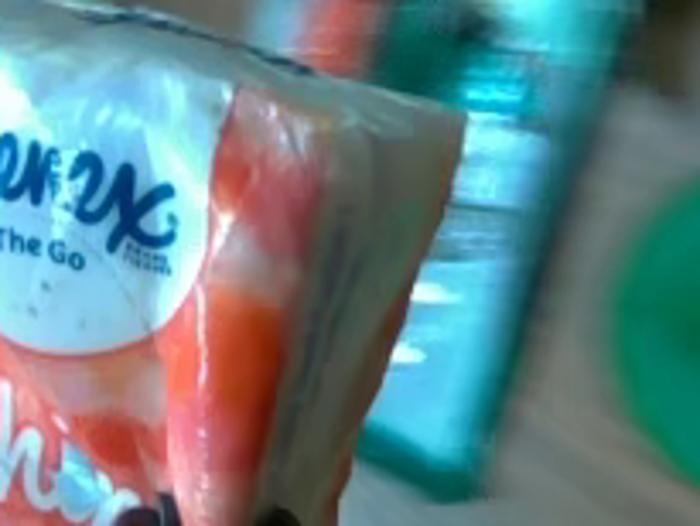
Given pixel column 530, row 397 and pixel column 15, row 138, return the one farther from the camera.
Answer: pixel column 530, row 397
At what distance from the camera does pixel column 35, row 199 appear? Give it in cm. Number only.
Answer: 9.9
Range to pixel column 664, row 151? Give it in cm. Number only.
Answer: 31.9
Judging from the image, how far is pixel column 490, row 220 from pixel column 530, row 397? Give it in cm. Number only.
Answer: 5.5
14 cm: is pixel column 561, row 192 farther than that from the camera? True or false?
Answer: true
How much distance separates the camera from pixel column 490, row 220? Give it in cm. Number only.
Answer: 33.9
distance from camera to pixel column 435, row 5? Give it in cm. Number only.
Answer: 33.7
